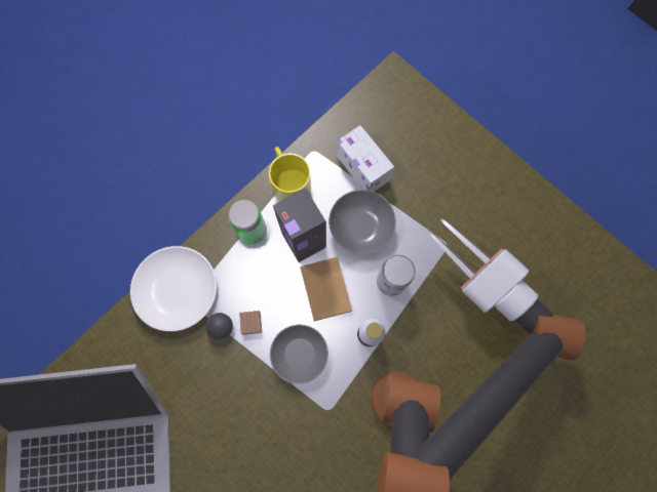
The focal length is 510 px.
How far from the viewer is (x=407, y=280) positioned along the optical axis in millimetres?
985

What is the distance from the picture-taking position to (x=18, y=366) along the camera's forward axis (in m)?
1.725

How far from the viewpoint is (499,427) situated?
3.400ft

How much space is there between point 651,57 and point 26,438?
243.0cm

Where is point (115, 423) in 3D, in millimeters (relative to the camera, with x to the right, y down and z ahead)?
(-431, 360, 1025)

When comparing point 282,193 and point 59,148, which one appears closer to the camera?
point 282,193

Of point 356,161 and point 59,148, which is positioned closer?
point 356,161

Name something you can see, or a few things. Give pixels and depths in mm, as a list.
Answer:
- box (325, 289): 1082 mm
- mug (288, 174): 1164 mm
- jar (247, 221): 1008 mm
- bowl (299, 354): 1066 mm

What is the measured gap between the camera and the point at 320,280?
1.087 metres

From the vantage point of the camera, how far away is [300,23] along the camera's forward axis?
2.057m

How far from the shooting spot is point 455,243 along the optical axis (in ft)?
3.710

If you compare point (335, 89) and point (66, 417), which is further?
point (335, 89)

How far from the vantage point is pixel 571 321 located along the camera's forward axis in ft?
3.121

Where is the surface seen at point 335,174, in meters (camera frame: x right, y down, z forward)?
(0.015, -0.165, 1.169)

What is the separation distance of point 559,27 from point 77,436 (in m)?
2.187

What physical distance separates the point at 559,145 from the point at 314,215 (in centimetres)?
138.9

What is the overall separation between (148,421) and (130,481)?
11.4 cm

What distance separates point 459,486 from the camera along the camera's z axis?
3.312 feet
